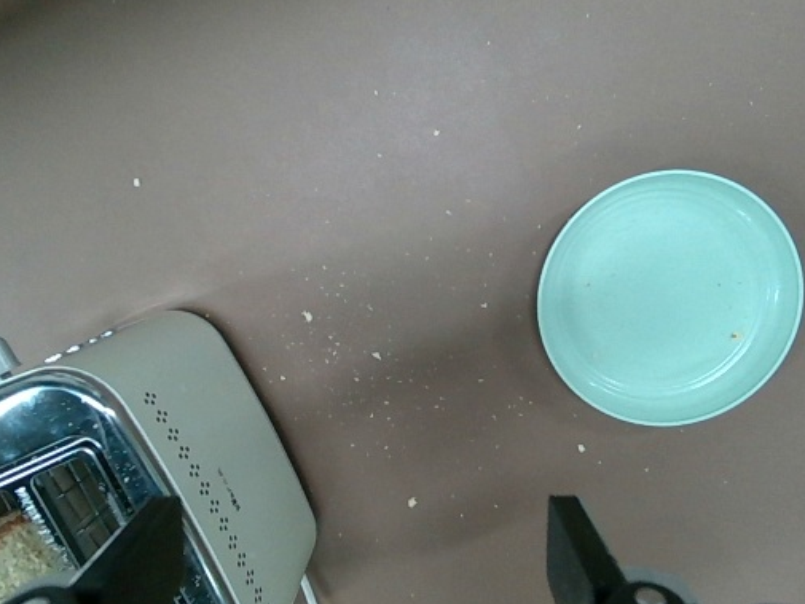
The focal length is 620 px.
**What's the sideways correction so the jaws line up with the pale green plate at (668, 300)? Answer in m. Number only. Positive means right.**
0.215

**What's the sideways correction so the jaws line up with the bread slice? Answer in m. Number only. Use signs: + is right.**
-0.218

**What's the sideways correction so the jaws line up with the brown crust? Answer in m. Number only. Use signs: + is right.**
-0.219

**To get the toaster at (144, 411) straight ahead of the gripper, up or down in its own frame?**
down

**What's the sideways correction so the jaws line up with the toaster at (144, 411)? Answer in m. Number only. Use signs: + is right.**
-0.144

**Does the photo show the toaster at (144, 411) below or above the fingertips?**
above

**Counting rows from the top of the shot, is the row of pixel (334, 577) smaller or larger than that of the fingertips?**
larger

